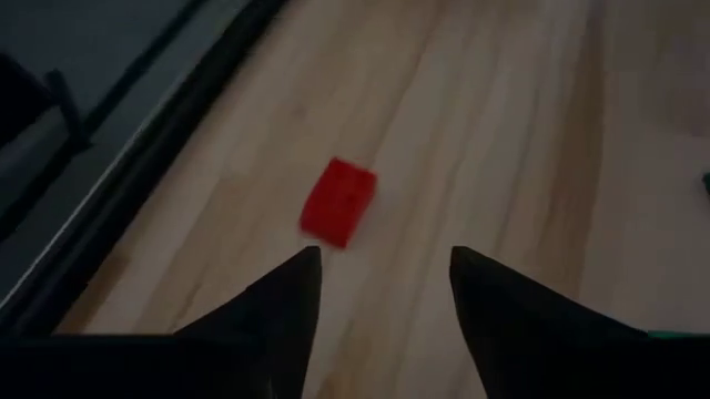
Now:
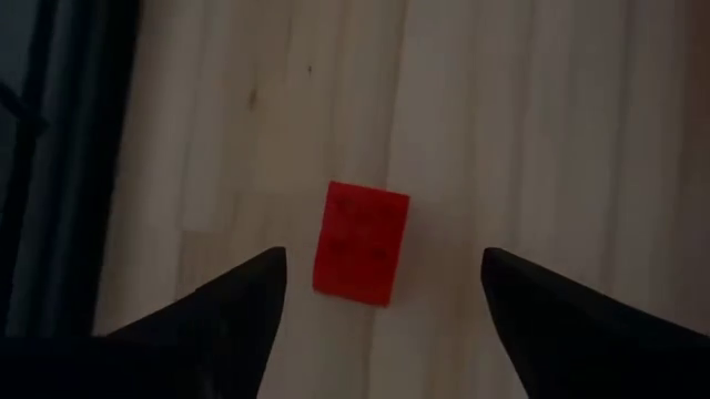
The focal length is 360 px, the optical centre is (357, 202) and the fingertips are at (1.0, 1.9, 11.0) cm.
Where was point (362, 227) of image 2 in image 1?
[344, 189]
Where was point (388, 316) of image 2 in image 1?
[345, 256]
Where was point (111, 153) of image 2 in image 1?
[199, 119]
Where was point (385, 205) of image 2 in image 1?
[362, 178]
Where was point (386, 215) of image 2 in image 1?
[362, 184]
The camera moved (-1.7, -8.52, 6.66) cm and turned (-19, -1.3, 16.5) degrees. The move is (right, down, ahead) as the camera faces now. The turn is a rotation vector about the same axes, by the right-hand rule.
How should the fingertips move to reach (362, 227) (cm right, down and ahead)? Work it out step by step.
Match in image 1: (344, 189)
Lens distortion: small
With the camera's turn undone = (344, 189) rotated by (19, 1.3, -16.5) degrees = (330, 69)
Shift in y = 69 − 227 = -158 px
Pixels from centre = 69 − 202 = -133 px
Depth = (focal length × move down − pixels from centre × move ahead) / shift = (360 × (-8.52) − (-133) × 6.66) / (-158) = (-3067.2 − (-885.78)) / (-158) = -2181.42 / (-158) = 13.8 cm
Right of the camera = (x − centre x) × depth / focal length = (362 − 357) × 13.8 / 360 = 0.2 cm
Down from the camera = (y − centre y) × depth / focal length = (227 − 202) × 13.8 / 360 = 1.0 cm
From the fingertips = (right, down, depth) − fingertips = (0.2, 1.0, 13.8) − (1.0, 1.9, 11.0) = (-0.8, -0.9, 2.8) cm
If I closed now, would that point be between the fingertips? no
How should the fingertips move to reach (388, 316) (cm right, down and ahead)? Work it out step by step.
Match in image 1: (345, 256)
Lens distortion: small
With the camera's turn undone = (345, 256) rotated by (19, 1.3, -16.5) degrees = (352, 137)
Shift in y = 137 − 316 = -179 px
Pixels from centre = 137 − 202 = -65 px
Depth = (focal length × move down − pixels from centre × move ahead) / shift = (360 × (-8.52) − (-65) × 6.66) / (-179) = (-3067.2 − (-432.9)) / (-179) = -2634.3 / (-179) = 14.7 cm
Right of the camera = (x − centre x) × depth / focal length = (388 − 357) × 14.7 / 360 = 1.3 cm
Down from the camera = (y − centre y) × depth / focal length = (316 − 202) × 14.7 / 360 = 4.7 cm
From the fingertips = (right, down, depth) − fingertips = (1.3, 4.7, 14.7) − (1.0, 1.9, 11.0) = (0.3, 2.8, 3.7) cm
If I closed now, would that point be between the fingertips? no
